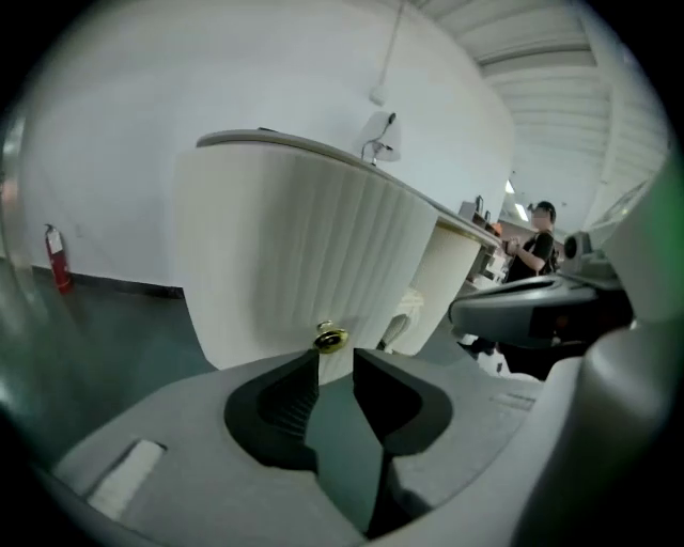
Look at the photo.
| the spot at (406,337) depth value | 769 millimetres |
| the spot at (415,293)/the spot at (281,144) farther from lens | the spot at (415,293) |
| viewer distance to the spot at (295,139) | 181 millimetres |
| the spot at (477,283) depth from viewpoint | 1111 millimetres |
